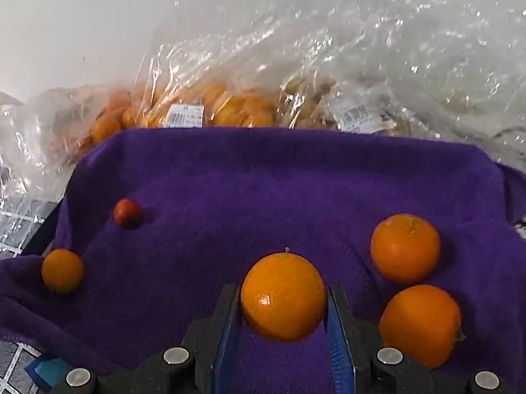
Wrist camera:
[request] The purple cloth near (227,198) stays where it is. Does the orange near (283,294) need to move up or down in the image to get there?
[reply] Up.
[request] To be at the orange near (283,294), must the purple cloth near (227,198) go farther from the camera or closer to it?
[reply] Closer.
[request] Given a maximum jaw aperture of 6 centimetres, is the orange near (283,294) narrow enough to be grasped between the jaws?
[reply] Yes.
